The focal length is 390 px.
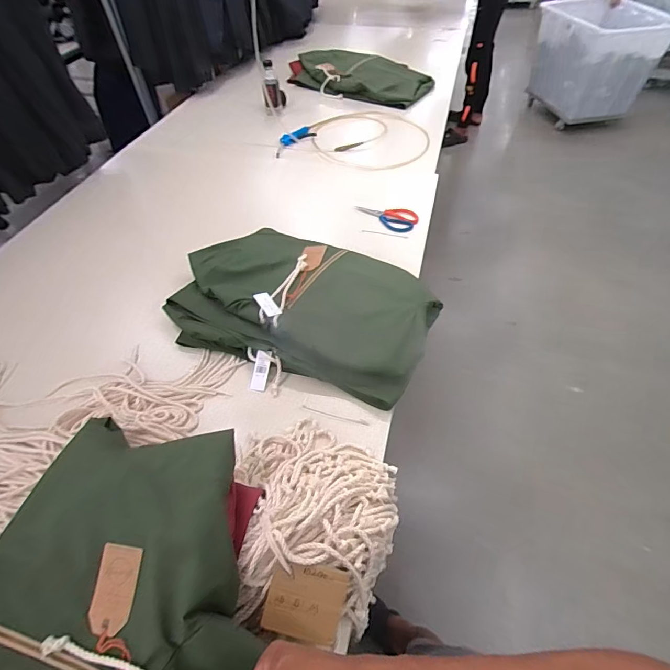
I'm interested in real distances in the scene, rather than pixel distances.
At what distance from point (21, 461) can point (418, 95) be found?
72.45 inches

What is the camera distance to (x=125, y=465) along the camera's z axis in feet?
1.884

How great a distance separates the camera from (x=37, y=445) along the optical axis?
0.702m

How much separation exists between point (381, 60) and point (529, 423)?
1.700m

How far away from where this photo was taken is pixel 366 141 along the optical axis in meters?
1.440

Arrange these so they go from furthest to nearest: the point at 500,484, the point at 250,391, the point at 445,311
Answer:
the point at 445,311
the point at 500,484
the point at 250,391

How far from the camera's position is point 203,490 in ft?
1.746

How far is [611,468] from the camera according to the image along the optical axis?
1.373 m

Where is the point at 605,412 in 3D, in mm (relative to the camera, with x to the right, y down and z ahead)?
(1049, 300, 1506)

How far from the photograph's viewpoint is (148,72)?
178.2 centimetres

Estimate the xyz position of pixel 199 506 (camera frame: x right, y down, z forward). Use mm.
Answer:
(-182, 231, 521)

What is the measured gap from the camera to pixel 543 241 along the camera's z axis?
2.371 m

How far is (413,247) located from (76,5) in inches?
76.24

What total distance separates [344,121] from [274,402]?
1248mm

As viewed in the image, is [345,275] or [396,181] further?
[396,181]

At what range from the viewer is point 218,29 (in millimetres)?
1741

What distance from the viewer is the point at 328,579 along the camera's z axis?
0.530 m

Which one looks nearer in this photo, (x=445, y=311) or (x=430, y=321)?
(x=430, y=321)

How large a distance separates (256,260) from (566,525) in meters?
1.364

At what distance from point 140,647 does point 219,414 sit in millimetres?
363

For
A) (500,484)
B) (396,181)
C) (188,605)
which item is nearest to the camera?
(188,605)

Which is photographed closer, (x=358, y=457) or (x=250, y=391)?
(x=358, y=457)

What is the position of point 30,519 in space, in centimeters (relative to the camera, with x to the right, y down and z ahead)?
(-44.0, 26.6, 55.9)
